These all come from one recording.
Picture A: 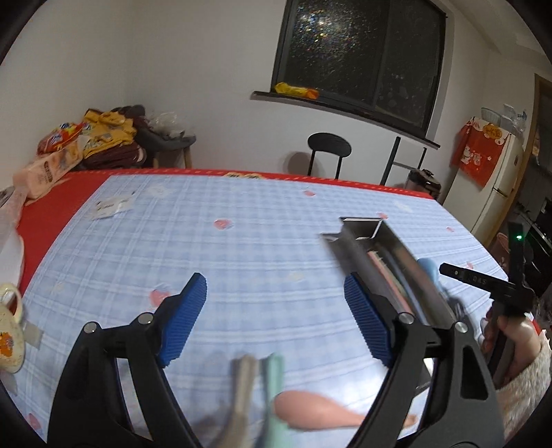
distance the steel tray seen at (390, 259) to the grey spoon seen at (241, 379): 29.1 cm
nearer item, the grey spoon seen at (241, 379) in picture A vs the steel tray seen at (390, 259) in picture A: the grey spoon
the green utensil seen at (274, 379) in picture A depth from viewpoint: 15.4 cm
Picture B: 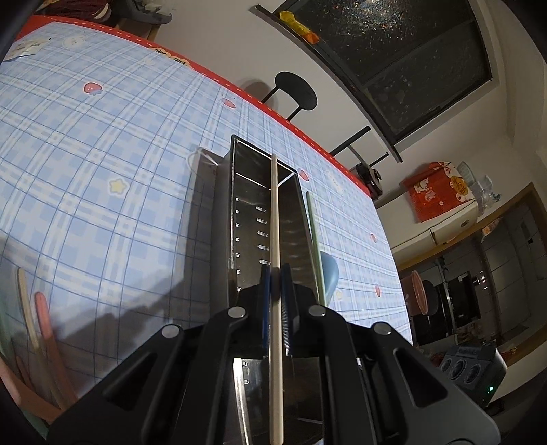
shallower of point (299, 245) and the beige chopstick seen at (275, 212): the beige chopstick seen at (275, 212)
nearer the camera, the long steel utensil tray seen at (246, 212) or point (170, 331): point (170, 331)
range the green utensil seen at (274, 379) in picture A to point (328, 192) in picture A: 42.4 cm
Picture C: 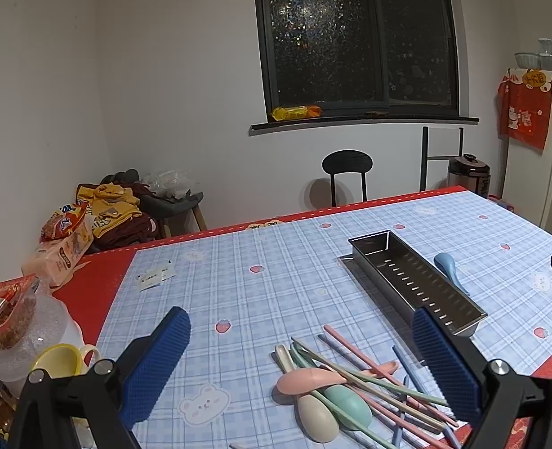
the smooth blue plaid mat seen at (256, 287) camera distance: 49.5 cm
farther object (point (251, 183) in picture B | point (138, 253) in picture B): point (251, 183) in picture B
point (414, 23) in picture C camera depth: 130.2 cm
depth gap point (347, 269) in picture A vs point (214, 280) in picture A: 5.0 cm
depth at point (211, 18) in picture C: 107.1 cm
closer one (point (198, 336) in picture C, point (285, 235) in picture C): point (198, 336) in picture C
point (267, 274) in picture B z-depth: 11.1 cm
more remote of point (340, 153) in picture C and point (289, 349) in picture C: point (340, 153) in picture C
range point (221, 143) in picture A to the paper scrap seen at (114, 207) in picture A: 92.5 cm
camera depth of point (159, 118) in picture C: 122.4 cm
